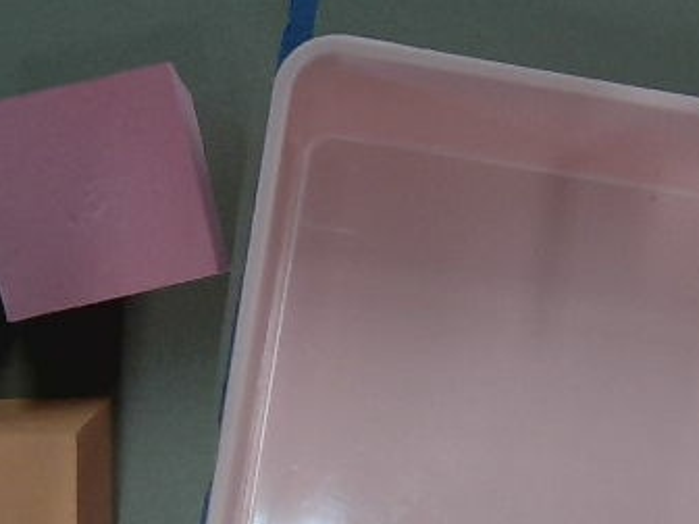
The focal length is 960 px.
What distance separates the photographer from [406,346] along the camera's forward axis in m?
0.32

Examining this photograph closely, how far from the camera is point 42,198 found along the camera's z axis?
0.26 metres

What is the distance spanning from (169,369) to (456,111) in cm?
12.9

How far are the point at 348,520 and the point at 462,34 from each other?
16.7 cm

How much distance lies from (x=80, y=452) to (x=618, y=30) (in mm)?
219

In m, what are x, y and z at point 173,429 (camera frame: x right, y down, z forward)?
(-0.059, 0.056, 0.317)

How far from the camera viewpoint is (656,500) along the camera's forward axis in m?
0.33

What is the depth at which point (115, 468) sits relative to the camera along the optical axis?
31.6 centimetres

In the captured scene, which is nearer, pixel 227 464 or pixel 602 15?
pixel 227 464

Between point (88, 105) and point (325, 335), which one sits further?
point (325, 335)

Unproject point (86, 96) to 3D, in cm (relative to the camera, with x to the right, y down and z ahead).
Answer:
(-7.0, -4.4, 25.8)

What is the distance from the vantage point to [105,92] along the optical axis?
0.26 meters

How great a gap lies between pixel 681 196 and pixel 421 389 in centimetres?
10.9

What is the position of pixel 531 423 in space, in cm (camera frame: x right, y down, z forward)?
(6.2, 5.5, 32.5)

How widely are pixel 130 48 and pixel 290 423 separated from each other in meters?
0.13

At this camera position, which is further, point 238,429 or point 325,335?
point 325,335

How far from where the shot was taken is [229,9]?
31.7 cm

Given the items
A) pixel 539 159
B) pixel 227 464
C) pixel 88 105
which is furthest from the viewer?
pixel 539 159

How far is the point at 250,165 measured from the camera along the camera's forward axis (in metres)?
0.32

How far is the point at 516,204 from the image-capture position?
324 mm

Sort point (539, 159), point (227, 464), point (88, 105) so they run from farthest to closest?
1. point (539, 159)
2. point (88, 105)
3. point (227, 464)

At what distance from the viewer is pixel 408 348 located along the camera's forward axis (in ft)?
1.06

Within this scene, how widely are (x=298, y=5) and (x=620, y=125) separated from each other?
120 millimetres
